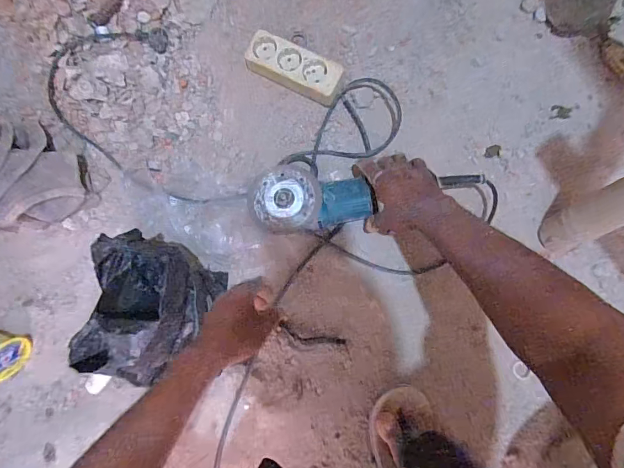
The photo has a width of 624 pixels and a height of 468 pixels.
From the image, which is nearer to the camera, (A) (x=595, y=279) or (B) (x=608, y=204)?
(B) (x=608, y=204)

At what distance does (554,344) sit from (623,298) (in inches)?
16.21

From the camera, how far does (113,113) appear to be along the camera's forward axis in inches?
27.79

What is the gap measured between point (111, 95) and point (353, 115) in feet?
1.36

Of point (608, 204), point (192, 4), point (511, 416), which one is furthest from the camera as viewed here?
point (192, 4)

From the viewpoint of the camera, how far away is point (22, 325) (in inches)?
26.85

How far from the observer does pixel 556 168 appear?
0.65 meters

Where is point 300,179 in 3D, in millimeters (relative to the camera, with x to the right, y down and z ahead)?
(-17, -79, 592)

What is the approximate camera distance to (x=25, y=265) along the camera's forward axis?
0.69 metres

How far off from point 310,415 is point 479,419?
255 millimetres

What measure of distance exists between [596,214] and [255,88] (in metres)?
0.54

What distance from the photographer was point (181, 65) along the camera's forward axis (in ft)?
2.29

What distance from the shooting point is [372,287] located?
639mm

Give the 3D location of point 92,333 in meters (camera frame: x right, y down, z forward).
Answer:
(-0.275, 0.124, 0.517)

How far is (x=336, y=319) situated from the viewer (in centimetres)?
64.3

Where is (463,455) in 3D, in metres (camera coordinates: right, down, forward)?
(0.222, 0.324, 0.602)

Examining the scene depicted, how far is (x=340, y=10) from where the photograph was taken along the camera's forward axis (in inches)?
26.99

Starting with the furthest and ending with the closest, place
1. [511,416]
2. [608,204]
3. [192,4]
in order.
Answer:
[192,4] > [511,416] > [608,204]

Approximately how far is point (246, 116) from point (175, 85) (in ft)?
0.43

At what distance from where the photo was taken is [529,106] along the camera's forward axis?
0.66 meters

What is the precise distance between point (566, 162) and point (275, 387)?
22.64 inches

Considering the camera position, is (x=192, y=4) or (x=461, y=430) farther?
(x=192, y=4)

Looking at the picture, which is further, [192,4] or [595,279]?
[192,4]
